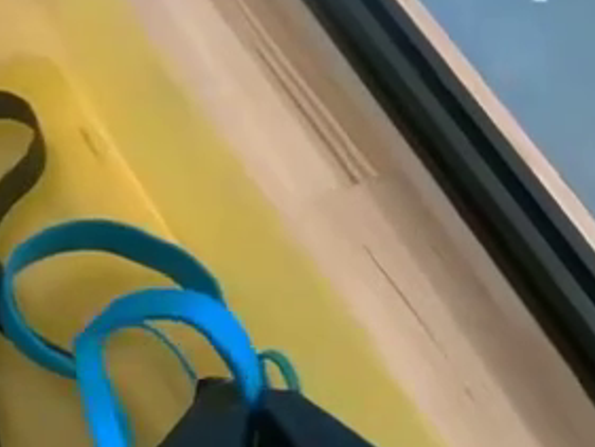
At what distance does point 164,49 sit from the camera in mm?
264

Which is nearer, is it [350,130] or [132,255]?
[132,255]

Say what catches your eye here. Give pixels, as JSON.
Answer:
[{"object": "blue rubber band", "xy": [115, 276]}]

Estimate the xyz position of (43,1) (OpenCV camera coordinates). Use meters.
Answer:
(-0.100, -0.088, 0.268)

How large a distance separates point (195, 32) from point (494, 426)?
177 mm

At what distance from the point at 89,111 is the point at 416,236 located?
124 mm

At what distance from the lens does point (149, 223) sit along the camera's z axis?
230mm

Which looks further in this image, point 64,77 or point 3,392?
point 64,77

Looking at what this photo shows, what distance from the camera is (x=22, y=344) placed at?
0.606ft

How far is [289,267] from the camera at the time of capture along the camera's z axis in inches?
9.09

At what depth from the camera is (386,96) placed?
265mm

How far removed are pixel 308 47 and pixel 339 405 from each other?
0.138 m

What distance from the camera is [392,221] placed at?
0.245 m

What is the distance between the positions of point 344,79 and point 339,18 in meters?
0.025

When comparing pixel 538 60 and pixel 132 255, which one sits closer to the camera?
pixel 132 255

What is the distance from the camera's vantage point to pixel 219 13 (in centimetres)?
27.6

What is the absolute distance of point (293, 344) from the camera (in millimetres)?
218

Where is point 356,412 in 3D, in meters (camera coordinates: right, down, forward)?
(0.018, 0.058, 0.212)
